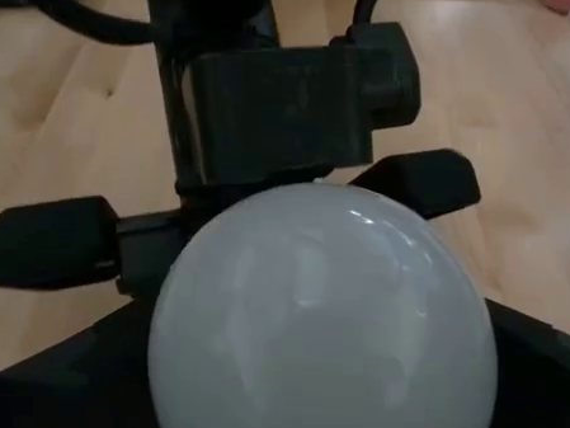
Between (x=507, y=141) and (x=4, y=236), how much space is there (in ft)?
1.08

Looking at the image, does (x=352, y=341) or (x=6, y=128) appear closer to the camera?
(x=352, y=341)

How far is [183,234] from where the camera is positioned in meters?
0.15

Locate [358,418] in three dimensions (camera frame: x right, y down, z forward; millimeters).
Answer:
(11, 30, 61)

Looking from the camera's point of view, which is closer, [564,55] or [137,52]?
[137,52]

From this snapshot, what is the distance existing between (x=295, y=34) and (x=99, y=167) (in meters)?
0.22

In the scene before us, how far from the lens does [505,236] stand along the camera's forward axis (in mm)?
267

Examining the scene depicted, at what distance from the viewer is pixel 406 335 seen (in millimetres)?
65

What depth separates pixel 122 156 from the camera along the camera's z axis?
277 mm

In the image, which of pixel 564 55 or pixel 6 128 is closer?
pixel 6 128

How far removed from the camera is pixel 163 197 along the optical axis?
0.852 feet

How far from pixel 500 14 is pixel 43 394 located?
52.3cm

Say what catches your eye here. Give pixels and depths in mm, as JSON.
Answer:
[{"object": "lightbulb", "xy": [319, 321], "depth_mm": 64}]

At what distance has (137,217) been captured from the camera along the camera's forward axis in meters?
0.14

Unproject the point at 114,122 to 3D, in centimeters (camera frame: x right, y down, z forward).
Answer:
(-12.5, -6.7, 29.6)

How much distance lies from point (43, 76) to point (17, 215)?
245 mm

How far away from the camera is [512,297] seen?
0.24 m

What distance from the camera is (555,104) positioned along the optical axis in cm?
35.6
